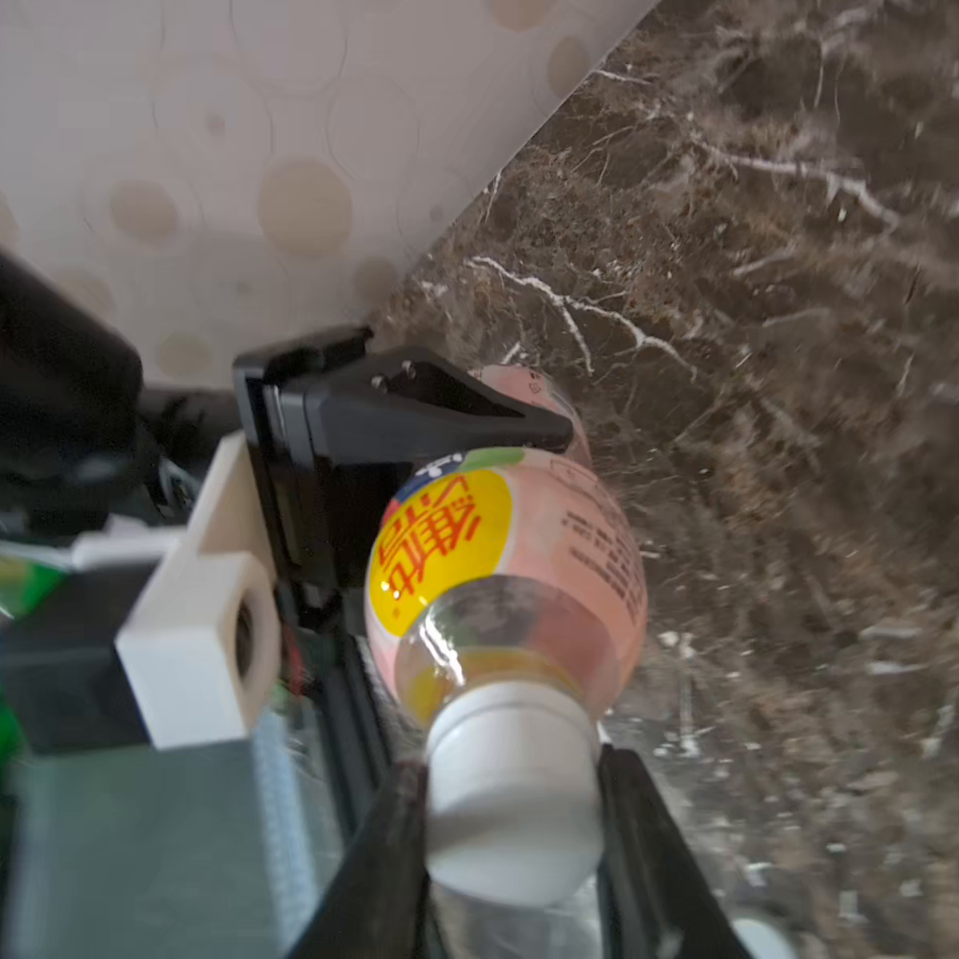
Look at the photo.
measured fingertip distance to the white cap located at (515, 821): 1.1 cm.
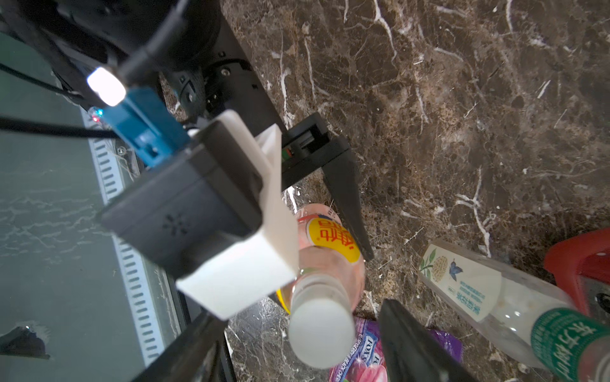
measured fingertip distance to the pink bottle: 1.6 cm.
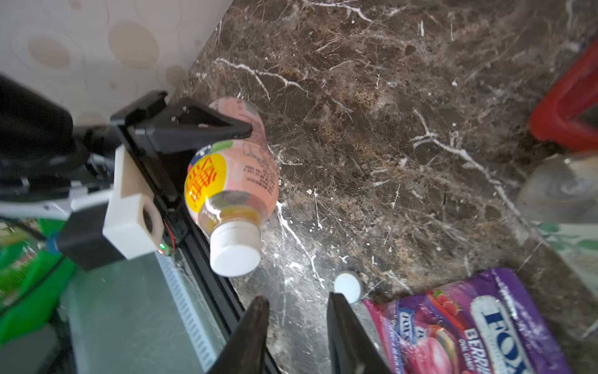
measured fingertip distance to the white bottle cap located at (235, 239): 5.0 cm.
